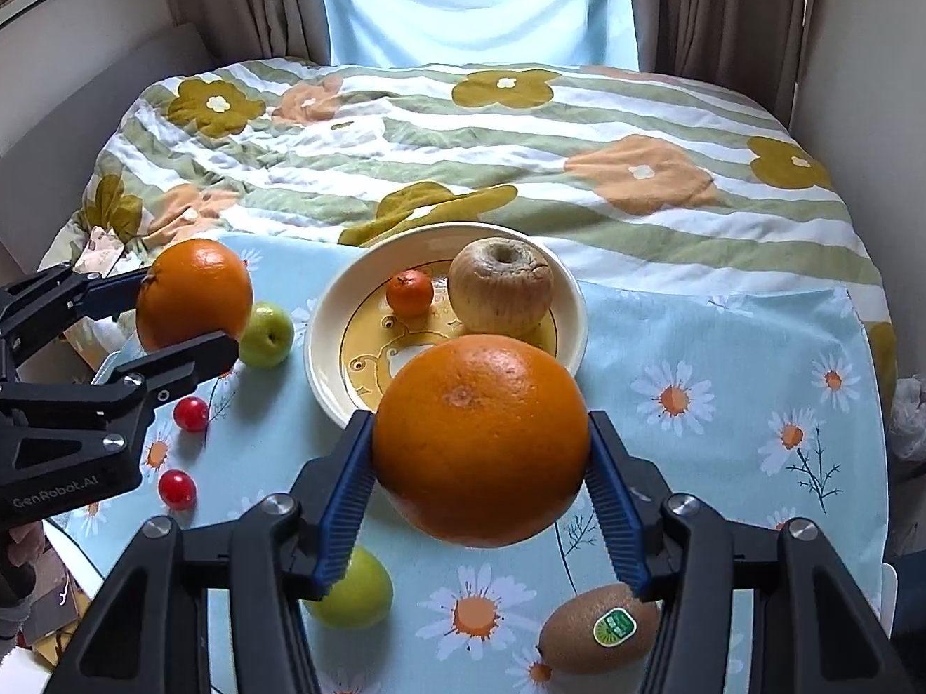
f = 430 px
1. Is the large orange near column 481, row 423 less wide than 24mm?
No
2. Would the pale blue daisy-printed cloth near column 750, row 398 need to be nudged right or left to be horizontally centred in the image?
Left
3. The pale blue daisy-printed cloth near column 750, row 398 is the destination. Which way should the large orange near column 481, row 423 be pushed: left or right?
Right
4. Answer farther or closer: relative to the camera, which way must the large orange near column 481, row 423 move to reach the pale blue daisy-printed cloth near column 750, row 398?
Farther
